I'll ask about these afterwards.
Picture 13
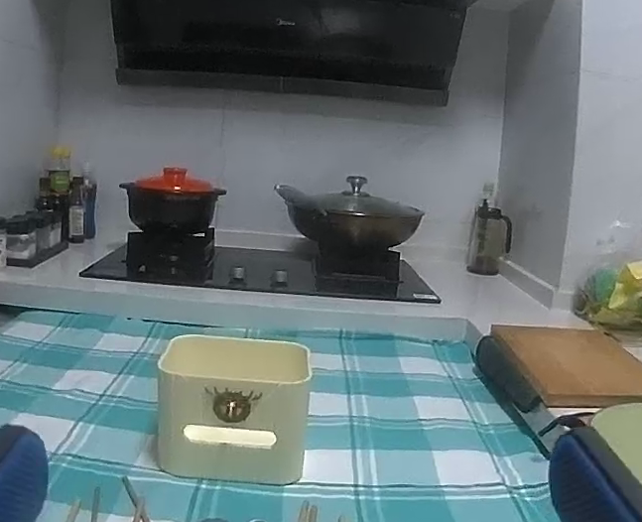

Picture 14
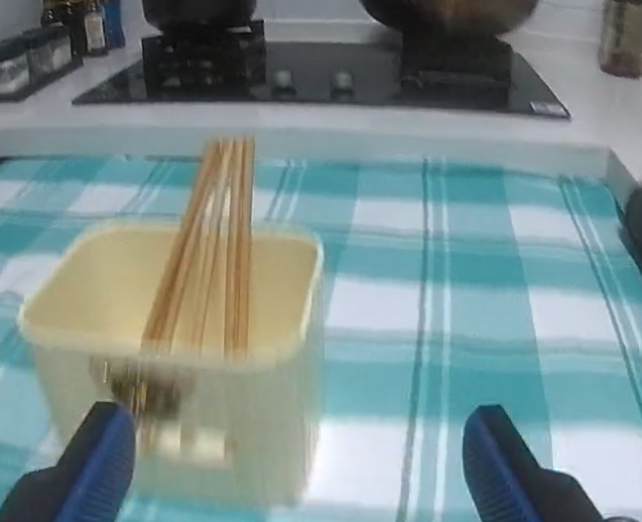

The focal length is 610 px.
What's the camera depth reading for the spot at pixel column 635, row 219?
Approx. 58 cm
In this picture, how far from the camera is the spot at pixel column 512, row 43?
Approx. 119 cm
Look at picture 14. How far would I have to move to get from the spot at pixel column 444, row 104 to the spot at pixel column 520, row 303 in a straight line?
Approx. 41 cm
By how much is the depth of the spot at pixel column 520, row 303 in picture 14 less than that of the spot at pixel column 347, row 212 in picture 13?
75 cm
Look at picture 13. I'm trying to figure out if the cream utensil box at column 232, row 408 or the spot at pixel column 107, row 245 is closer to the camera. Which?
The cream utensil box at column 232, row 408
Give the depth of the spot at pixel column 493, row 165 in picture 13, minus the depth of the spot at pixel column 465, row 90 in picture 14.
77 cm
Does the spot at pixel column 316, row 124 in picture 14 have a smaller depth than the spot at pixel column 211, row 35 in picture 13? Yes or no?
Yes
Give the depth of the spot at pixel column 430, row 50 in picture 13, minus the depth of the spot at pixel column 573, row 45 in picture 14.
28 cm
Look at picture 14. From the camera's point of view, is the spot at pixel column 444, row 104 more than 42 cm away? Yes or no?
Yes
